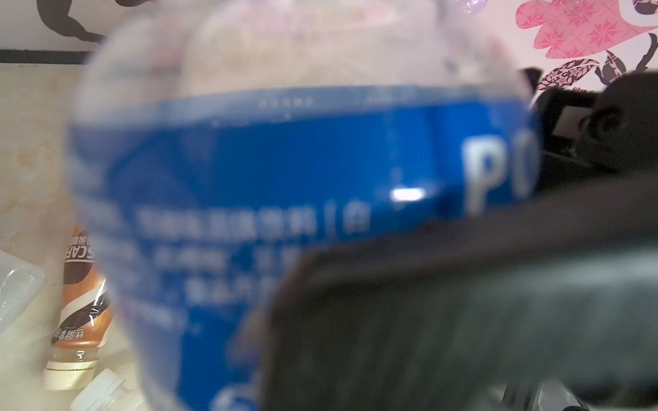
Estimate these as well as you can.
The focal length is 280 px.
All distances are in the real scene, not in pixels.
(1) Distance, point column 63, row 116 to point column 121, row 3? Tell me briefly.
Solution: roughly 166 mm
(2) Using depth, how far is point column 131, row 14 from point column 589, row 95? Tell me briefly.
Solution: Roughly 506 mm.
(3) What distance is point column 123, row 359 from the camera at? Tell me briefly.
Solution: Close to 253 mm.
